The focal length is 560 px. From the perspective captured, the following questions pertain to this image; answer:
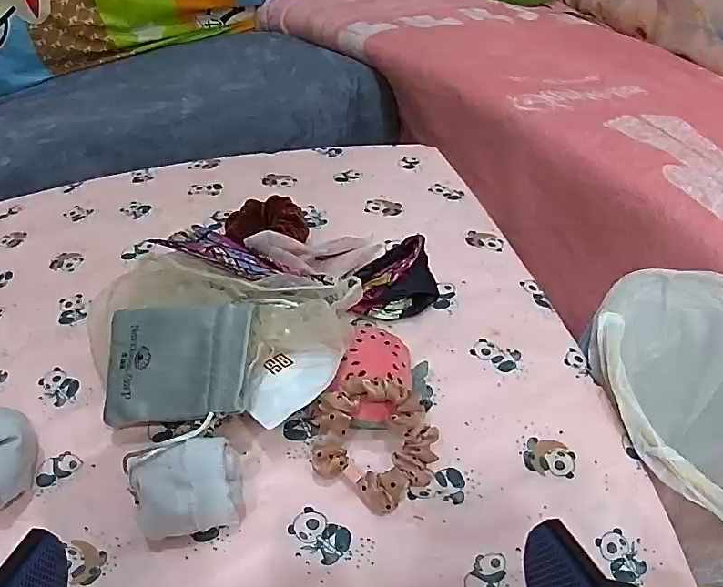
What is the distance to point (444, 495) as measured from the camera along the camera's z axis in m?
0.31

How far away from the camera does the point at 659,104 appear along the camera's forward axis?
73.5cm

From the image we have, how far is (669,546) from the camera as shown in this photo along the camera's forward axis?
280mm

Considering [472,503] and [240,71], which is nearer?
[472,503]

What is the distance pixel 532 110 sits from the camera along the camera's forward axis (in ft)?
2.16

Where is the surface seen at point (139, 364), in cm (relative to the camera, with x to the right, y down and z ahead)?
(-13.4, 4.1, 31.8)

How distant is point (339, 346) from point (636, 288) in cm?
26.9

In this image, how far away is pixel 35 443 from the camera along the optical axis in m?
0.31

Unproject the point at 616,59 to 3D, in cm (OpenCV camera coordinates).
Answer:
(47.6, -44.0, 89.9)

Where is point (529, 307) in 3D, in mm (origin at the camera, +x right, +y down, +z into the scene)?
(136, 9, 439)

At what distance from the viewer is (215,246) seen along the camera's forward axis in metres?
0.40

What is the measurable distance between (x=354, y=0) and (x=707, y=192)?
0.81 metres

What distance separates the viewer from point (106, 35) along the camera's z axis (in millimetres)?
937

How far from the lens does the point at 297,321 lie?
34.2 cm

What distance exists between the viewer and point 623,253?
1.888 feet

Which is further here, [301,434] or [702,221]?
[702,221]

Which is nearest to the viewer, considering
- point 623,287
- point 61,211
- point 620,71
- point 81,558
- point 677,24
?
point 81,558

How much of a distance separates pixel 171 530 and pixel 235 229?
0.874ft

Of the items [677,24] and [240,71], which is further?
[677,24]

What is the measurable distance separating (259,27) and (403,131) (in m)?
0.46

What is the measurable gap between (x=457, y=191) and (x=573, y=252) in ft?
0.58

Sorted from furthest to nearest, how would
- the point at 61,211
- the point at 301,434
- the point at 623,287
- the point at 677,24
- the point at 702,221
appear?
the point at 677,24
the point at 61,211
the point at 702,221
the point at 623,287
the point at 301,434

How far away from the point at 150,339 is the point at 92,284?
0.16m
